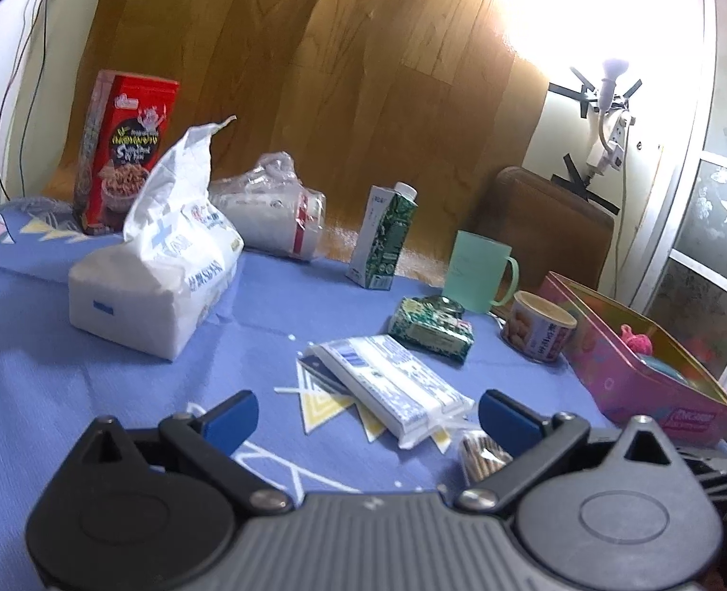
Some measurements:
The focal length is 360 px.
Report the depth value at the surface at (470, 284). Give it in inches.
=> 18.2 inches
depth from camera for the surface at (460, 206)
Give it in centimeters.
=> 56.8 centimeters
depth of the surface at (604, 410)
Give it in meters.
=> 0.293 meters
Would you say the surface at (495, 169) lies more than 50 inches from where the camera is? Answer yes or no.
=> No
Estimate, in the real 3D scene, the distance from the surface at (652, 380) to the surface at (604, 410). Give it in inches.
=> 2.4 inches
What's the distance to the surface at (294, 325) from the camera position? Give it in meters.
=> 0.286 meters
